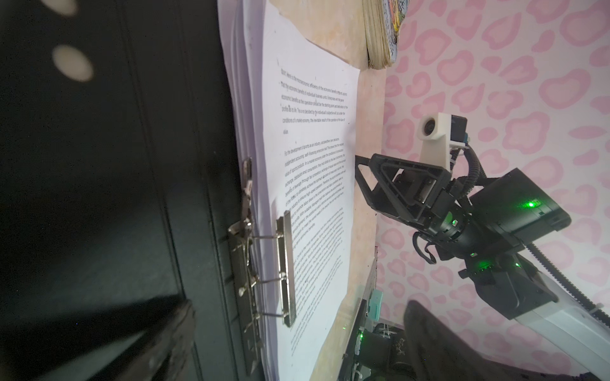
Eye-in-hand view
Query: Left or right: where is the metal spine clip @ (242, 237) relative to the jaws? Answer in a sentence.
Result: It's left for the metal spine clip @ (242, 237).
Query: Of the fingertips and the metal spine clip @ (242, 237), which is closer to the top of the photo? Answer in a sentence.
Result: The metal spine clip @ (242, 237) is nearer the top of the photo than the fingertips.
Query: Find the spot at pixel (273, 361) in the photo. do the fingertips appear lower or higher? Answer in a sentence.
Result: The fingertips are higher in the photo.
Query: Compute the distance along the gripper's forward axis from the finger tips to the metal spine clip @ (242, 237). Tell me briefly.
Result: 3.5 cm forward.
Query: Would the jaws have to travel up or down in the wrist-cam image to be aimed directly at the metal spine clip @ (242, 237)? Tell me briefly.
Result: Up, as the camera sees it.
